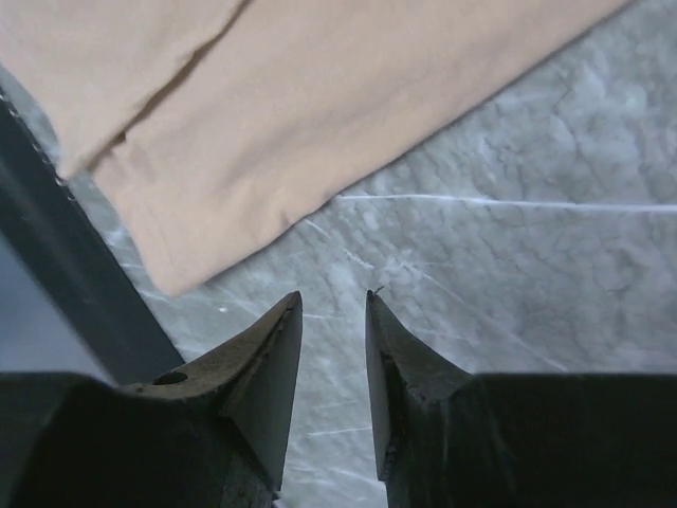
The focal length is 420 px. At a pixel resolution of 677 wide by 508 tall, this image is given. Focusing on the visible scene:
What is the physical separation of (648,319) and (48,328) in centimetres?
47.8

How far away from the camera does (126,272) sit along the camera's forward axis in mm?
310

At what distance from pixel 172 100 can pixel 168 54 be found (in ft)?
0.07

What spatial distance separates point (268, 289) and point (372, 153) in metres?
0.11

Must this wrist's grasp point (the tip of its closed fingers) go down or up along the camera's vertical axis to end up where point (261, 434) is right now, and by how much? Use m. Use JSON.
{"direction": "down", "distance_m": 0.020}

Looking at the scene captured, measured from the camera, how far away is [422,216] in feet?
0.63

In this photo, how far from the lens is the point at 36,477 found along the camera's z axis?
0.03m

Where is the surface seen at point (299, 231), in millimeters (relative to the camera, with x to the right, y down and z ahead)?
(-25, -11, 226)

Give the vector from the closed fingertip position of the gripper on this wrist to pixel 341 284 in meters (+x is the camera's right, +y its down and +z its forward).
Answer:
(0.002, -0.001, 0.081)

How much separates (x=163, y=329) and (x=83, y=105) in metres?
0.17

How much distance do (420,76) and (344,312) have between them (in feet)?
0.43

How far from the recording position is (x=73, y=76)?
9.57 inches

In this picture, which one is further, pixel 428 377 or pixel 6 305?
pixel 6 305

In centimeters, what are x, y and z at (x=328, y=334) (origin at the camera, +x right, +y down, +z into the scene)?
(-1.1, 5.0, 25.2)

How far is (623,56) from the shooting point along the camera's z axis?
0.453 feet

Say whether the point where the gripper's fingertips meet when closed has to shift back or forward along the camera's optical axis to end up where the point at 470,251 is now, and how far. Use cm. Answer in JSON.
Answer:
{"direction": "forward", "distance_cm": 4.2}

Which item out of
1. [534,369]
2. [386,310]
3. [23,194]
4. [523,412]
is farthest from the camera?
[23,194]

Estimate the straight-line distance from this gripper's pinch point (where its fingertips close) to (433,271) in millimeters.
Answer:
73

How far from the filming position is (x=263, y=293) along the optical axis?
259 mm

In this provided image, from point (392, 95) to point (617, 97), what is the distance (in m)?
0.08

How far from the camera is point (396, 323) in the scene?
0.375 feet

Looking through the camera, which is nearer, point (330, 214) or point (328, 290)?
point (330, 214)

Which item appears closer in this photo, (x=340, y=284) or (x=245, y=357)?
(x=245, y=357)

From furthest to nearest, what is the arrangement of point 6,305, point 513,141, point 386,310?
point 6,305 > point 513,141 > point 386,310

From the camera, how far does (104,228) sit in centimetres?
29.6

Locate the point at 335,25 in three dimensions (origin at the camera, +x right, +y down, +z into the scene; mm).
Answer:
(-5, -93, 171)

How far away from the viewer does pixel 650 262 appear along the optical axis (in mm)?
163
